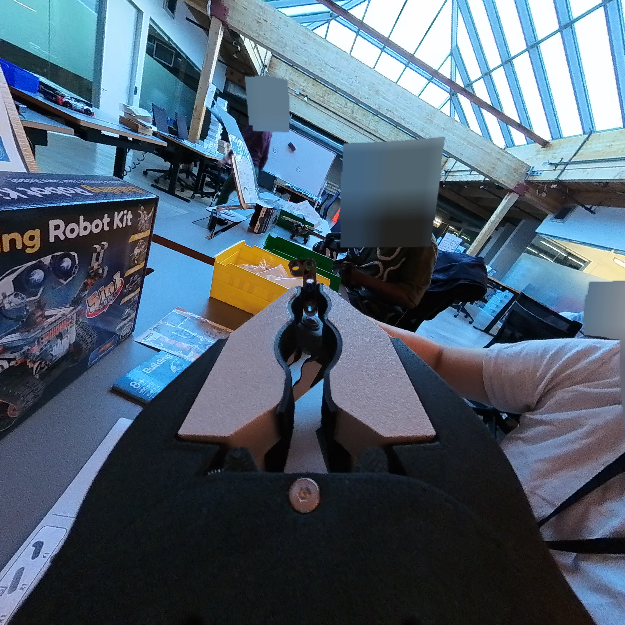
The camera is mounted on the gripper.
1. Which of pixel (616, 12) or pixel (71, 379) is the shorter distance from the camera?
pixel (71, 379)
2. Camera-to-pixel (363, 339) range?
It's about 9.5 cm away.
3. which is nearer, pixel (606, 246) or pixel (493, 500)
The closer one is pixel (493, 500).
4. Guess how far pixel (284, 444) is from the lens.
Its depth is about 36.0 cm.
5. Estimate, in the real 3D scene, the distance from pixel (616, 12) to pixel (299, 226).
Just about 601.3 cm.
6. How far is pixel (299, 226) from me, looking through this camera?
It's roughly 155.3 cm from the lens.
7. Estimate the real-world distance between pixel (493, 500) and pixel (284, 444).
approx 34.7 cm
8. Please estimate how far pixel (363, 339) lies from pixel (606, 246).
The distance is about 716.5 cm.
